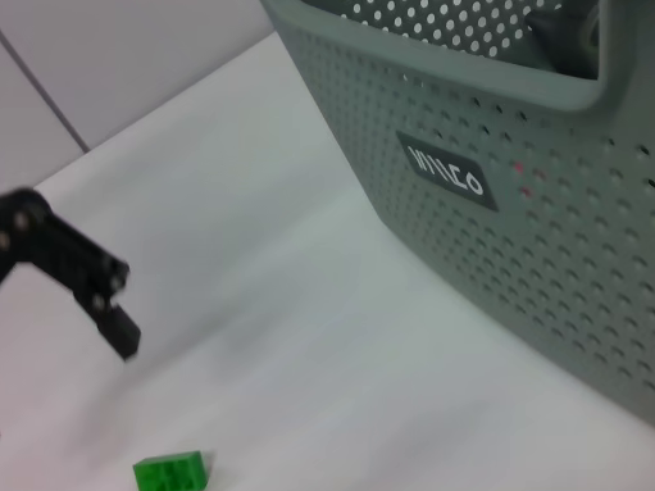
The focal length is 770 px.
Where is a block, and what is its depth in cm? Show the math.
Location: (171, 474)
Opposite edges: (135, 481), (210, 470)
Span in pixels = sqrt((210 - 135)^2 + (481 - 470)^2) = 76 px
Physical span: about 3.4 cm
Depth = focal length * physical span / span in pixels = 770 * 3.4 / 76 = 34.4 cm
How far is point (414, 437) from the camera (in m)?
0.328
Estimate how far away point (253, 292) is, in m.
0.454
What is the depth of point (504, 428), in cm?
31.3
